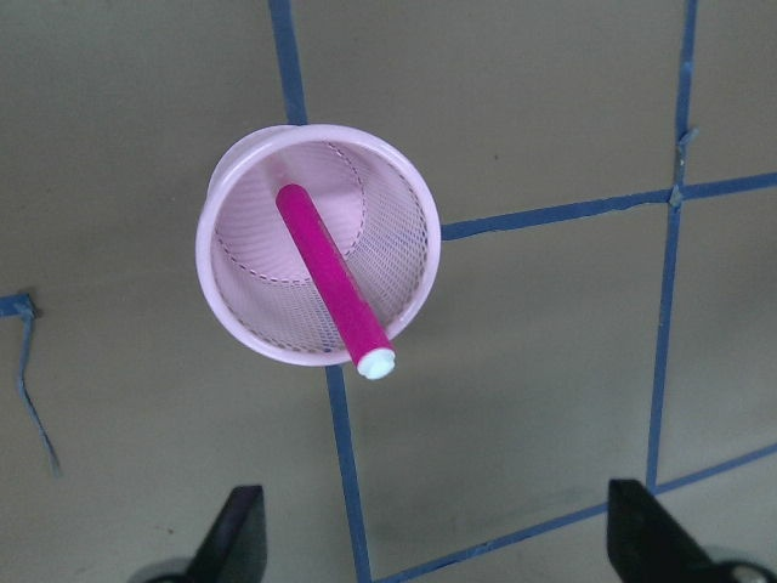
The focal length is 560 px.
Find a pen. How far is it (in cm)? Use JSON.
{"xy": [332, 281], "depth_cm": 22.3}
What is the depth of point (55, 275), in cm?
27.1
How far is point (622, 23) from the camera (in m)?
0.321
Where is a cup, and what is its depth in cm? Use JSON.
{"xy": [242, 320], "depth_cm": 21.2}
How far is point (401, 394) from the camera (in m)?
0.354
